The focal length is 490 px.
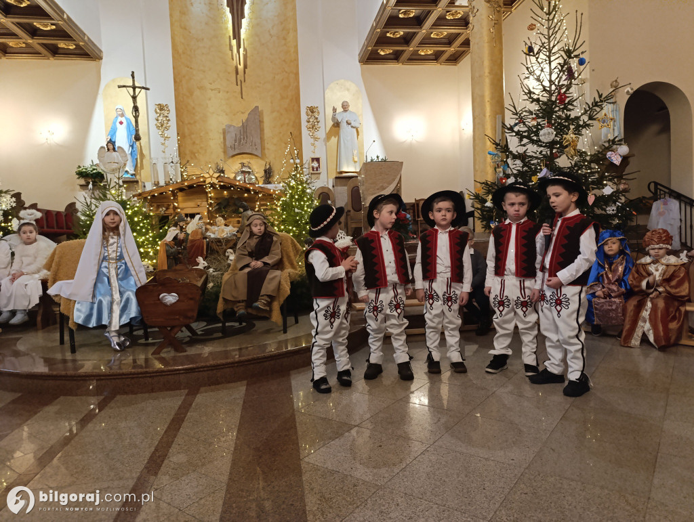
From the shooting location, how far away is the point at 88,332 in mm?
6488

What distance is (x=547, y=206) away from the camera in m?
5.94

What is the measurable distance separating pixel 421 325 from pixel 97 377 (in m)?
3.77

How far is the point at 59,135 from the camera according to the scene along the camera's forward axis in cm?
1498

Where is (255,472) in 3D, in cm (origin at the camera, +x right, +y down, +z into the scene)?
(-54, 126, 289)

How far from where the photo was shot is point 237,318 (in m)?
6.14

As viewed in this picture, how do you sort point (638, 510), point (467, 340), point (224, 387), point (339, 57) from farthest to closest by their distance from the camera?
point (339, 57) > point (467, 340) > point (224, 387) > point (638, 510)

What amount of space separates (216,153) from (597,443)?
1468cm

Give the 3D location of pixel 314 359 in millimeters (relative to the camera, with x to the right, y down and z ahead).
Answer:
(-287, 881, 4344)

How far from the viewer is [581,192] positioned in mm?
4012

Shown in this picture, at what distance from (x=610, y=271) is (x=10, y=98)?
55.5 ft

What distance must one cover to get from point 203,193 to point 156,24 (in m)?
6.73

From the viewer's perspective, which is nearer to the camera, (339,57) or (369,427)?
(369,427)

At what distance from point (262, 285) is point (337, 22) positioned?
12.7 metres

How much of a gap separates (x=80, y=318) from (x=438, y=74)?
14.7m

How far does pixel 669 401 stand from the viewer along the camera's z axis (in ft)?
12.3

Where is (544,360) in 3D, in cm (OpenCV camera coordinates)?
(200, 101, 495)

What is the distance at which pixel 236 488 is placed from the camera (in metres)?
2.72

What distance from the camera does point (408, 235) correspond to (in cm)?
833

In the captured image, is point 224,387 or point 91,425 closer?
point 91,425

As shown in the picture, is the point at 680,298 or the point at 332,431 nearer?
the point at 332,431

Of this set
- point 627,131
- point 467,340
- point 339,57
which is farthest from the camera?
point 339,57

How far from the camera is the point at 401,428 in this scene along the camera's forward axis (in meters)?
3.43
